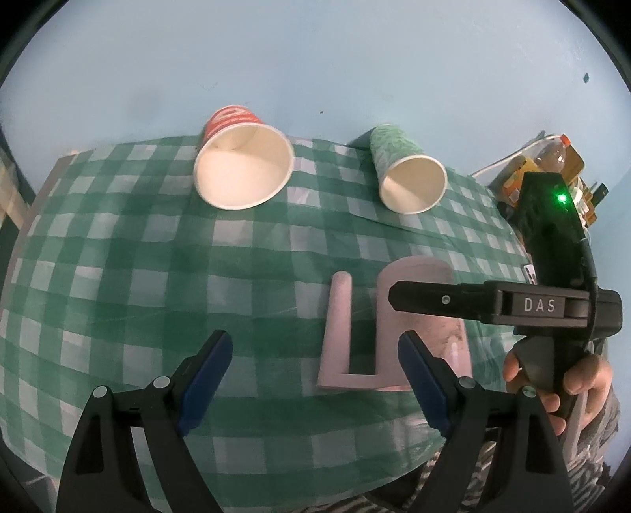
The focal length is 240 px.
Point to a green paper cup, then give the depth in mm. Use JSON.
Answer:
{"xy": [406, 174], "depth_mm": 296}

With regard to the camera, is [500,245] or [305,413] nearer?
[305,413]

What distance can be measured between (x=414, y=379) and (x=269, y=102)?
1.047 feet

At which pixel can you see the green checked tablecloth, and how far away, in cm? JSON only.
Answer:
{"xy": [158, 257], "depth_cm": 17.1}

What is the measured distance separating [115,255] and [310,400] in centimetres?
20.0

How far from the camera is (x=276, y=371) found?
6.29 inches

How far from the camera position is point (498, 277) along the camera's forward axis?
30.2 cm

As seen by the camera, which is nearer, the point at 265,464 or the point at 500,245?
the point at 265,464

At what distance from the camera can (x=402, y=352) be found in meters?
0.10

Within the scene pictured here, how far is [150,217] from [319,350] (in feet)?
0.63

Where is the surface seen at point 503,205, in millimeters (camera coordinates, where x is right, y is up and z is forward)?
(419, 134, 401)

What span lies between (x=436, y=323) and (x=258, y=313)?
0.13m

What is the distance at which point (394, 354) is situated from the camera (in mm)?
145

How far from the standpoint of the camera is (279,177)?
21.3 cm

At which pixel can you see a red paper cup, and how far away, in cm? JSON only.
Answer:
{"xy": [245, 174], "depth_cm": 21.9}

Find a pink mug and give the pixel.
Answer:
(422, 336)

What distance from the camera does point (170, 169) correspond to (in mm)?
220

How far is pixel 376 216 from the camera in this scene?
271mm

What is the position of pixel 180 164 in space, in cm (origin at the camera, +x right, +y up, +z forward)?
(-15.0, 11.4, 22.7)

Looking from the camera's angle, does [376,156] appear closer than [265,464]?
No

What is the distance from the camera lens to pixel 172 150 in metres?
0.23
